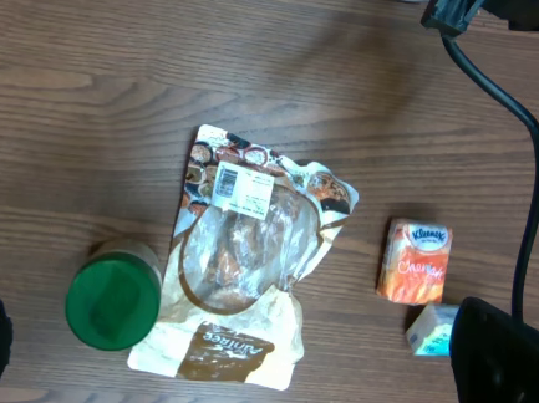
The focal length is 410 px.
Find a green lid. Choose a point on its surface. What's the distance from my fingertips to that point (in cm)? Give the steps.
Where the fingertips would meet: at (205, 323), depth ≈ 9.5 cm
Green lid: at (115, 289), depth ≈ 28.1 cm
Forward = object depth - fingertip depth = 28.1 - 9.5 = 18.6 cm
Right of the fingertips ≈ -6.5 cm
Down from the fingertips ≈ 4.2 cm
Distance = √(forward² + right² + down²) = √(18.6² + (-6.5)² + 4.2²) = 20.1 cm
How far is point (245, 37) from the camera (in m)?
0.369
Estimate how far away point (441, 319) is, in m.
0.081
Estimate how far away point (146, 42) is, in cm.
36.0
